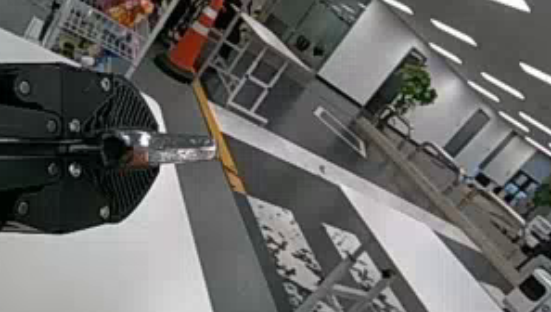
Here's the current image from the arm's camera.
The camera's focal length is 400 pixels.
Prompt: What is the true 3D distance from the green plant seen at (414,86) to the orange traffic cone seen at (203,32)?
1) 2.50m 2) 4.46m
Response: 2)

Prompt: Which is closest to the camera between the green plant seen at (414,86) and point (240,155)?
1) point (240,155) 2) the green plant seen at (414,86)
Response: 1)

Prompt: What's the distance to the orange traffic cone seen at (203,32) from the camera position?
1) 3.38m 2) 1.75m 3) 0.91m
Response: 1)

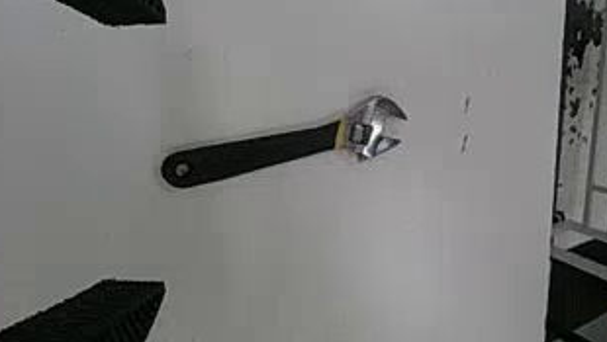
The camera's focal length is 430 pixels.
Prompt: What is the true 3D distance from the wrench seen at (251,155) to point (241,323)?
1) 0.27m 2) 0.14m
Response: 2)

Prompt: What's the distance to the wrench seen at (251,155) from the camera position?
1) 0.44m 2) 0.63m 3) 0.30m 4) 0.21m
Response: 3)

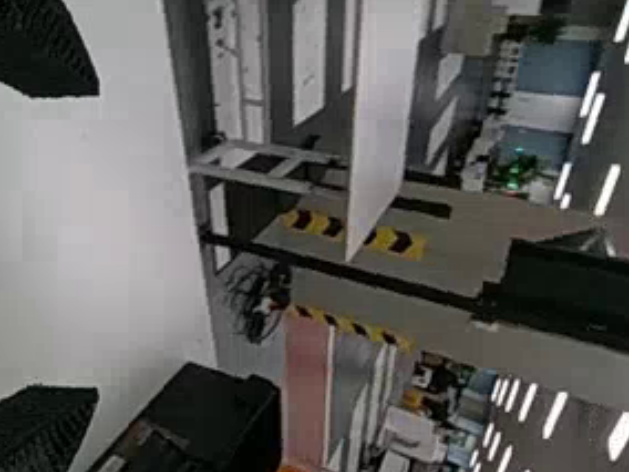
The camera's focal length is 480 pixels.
Prompt: What is the true 3D distance from point (98,198) to the toolbox seen at (224,433)?
1) 0.31m 2) 0.07m 3) 0.15m
Response: 1)

Prompt: What's the distance to point (98,198) from the camera position?
1) 0.47m 2) 0.68m 3) 1.47m 4) 1.00m
Response: 1)

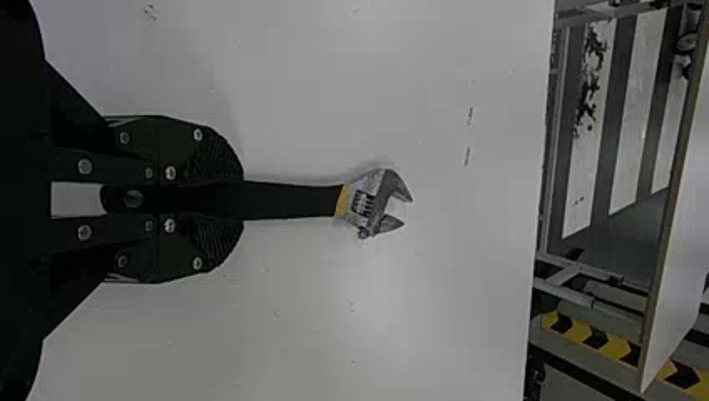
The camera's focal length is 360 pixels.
Prompt: What is the true 3D distance from the black handle seen at (293,201) to point (104,62)?
1) 0.05m 2) 0.11m
Response: 2)

Prompt: What's the distance to the black handle seen at (293,201) from the camera position?
1) 0.21m 2) 0.13m
Response: 1)

